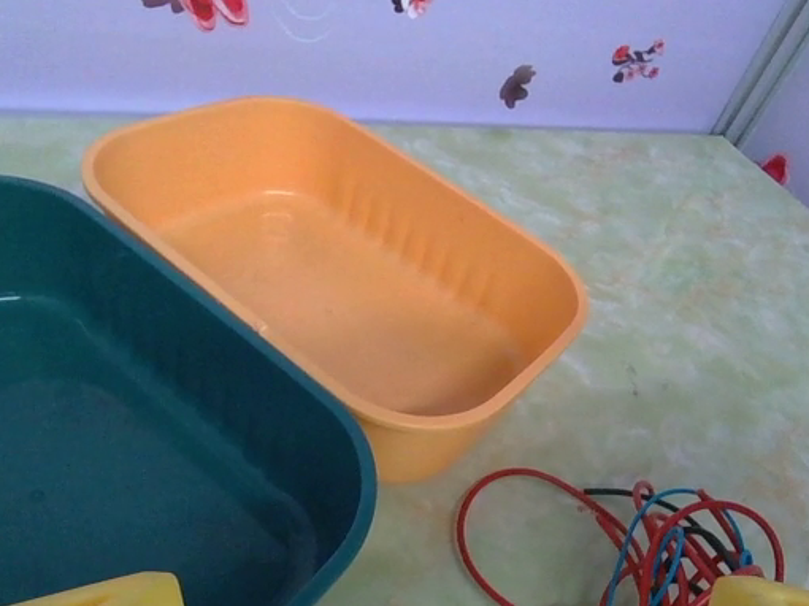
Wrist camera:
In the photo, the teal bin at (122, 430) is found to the left of the gripper.
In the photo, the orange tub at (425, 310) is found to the left of the gripper.
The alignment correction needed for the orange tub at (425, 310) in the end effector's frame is 1.4 cm left and 7.7 cm down.
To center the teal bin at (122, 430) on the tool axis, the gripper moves 14.2 cm left and 8.1 cm down.
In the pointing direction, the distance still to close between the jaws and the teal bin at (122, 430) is 15.3 cm.
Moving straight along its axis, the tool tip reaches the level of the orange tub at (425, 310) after 27.8 cm.
